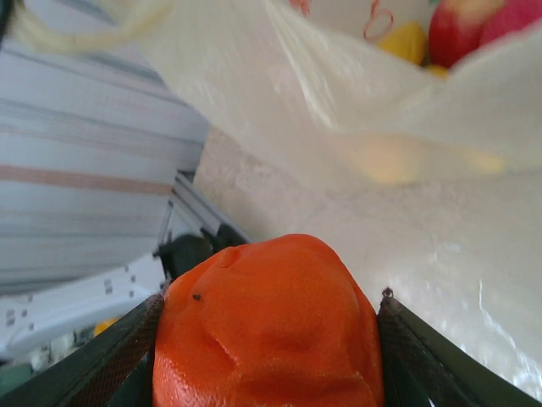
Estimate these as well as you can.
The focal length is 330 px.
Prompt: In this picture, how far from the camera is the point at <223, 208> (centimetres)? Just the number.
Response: 60.7

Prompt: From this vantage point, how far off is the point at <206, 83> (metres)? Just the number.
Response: 0.265

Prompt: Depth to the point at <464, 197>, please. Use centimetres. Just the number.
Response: 31.5

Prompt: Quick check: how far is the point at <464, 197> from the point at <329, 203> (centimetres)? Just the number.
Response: 15.9

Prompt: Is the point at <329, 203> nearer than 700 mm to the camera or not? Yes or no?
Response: yes

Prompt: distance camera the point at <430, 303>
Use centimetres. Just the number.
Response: 33.1

